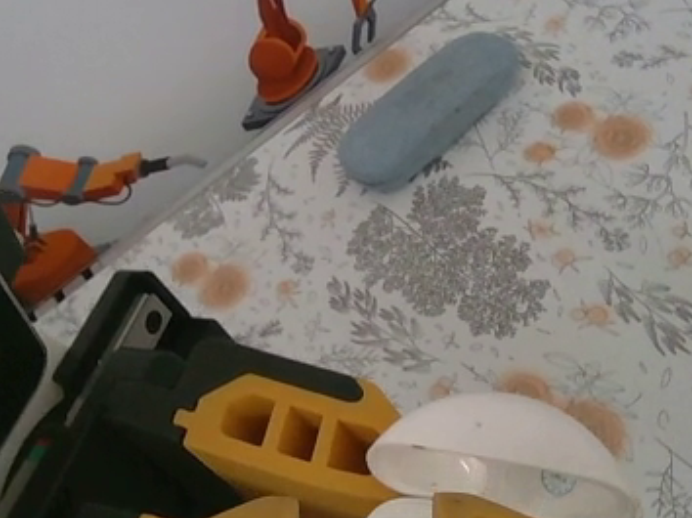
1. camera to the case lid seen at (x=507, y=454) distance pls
13.0cm
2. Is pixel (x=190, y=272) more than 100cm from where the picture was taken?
No
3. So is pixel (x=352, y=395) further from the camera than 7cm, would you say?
Yes
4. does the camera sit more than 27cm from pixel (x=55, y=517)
No
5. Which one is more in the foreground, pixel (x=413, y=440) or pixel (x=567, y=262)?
Pixel (x=413, y=440)
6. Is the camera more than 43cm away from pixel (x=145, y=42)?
Yes
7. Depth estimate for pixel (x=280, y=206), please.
61.2cm
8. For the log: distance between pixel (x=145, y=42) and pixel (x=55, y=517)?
54.0cm
